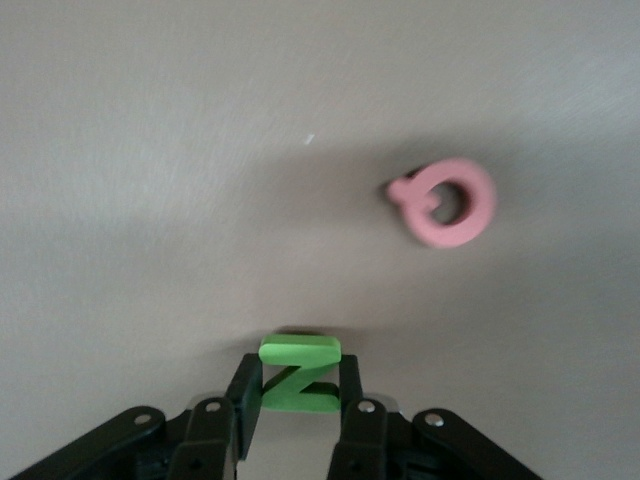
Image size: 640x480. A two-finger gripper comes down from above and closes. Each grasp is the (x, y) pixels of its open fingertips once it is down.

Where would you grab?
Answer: [[423, 267], [464, 131]]

